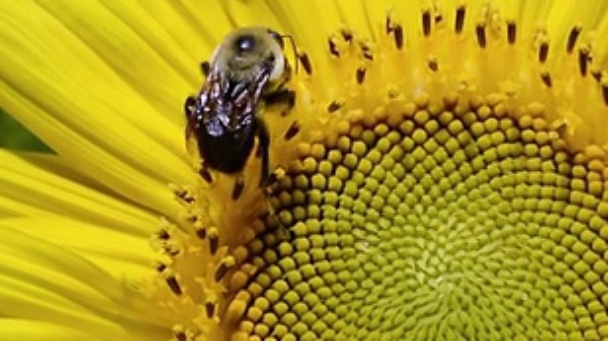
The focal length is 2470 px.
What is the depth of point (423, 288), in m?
0.267
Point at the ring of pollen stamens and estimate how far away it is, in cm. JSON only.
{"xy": [453, 286], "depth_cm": 26.6}
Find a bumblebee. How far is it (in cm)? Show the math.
Location: (239, 99)
Edges: (218, 170), (261, 28)
Size in the image = √((261 - 218)² + (170 - 28)²) = 148 px
Actual size ≈ 1.6 cm
Distance = focal length × actual size / size in the image = 2470 × 1.6 / 148 = 26.7 cm
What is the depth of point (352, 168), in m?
0.276
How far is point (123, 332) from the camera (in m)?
0.268
